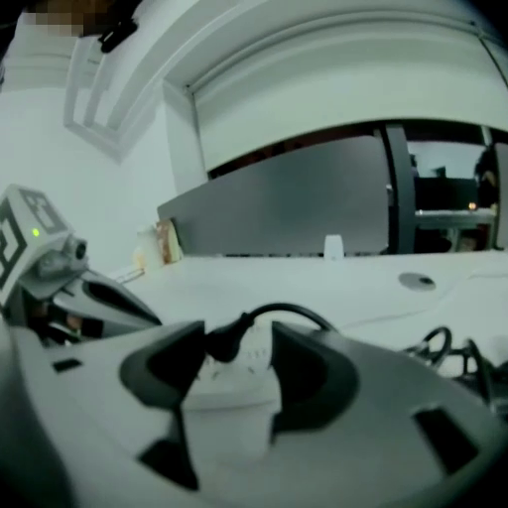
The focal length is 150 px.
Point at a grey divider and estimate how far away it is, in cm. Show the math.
Position in the image: (279, 205)
Opposite edges: (272, 158), (274, 253)
Size in the image = √((274 − 272)² + (253 − 158)²) = 95 px
Real size ≈ 23.4 cm
Distance from the camera = focal length × real size / size in the image = 150 × 23.4 / 95 = 36.9 cm
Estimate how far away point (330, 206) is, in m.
0.274
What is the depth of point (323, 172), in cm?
25.8
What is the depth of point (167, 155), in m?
0.638
